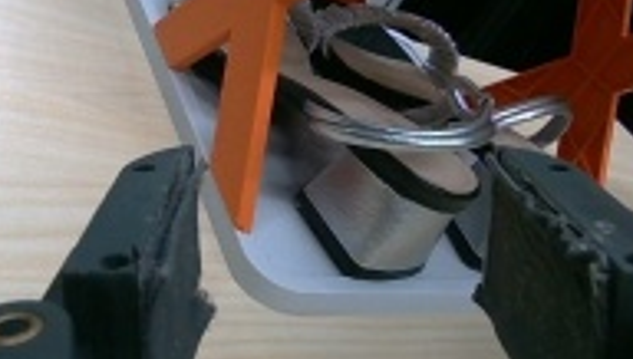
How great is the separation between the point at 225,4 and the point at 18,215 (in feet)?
0.422

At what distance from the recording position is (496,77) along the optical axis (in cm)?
63.1

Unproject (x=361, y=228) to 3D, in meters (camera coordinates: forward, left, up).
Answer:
(0.295, -0.018, -0.020)

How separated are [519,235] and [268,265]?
194 mm

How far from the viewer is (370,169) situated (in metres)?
0.289

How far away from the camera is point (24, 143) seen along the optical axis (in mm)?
276

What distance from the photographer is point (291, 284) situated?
0.279 meters

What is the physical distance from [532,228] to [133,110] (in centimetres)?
27.0

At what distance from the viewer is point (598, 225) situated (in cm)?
8.1

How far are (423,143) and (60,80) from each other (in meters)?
0.169

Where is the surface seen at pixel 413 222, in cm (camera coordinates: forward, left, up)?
(28.8, -3.8, -1.7)

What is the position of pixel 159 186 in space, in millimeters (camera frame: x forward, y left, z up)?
(89, 20, -1)

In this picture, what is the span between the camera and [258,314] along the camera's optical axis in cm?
27.4

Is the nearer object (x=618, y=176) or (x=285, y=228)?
(x=285, y=228)

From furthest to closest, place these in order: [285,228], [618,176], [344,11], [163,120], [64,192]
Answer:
[618,176], [344,11], [163,120], [285,228], [64,192]

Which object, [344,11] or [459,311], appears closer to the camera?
[459,311]

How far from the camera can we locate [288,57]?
367mm

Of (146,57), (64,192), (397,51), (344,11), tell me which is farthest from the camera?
(397,51)

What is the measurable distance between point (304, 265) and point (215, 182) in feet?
0.168

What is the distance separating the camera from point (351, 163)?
0.978 feet

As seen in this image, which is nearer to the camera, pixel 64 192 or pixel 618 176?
pixel 64 192

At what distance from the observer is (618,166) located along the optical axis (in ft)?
2.022

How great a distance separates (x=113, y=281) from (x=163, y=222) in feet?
0.040
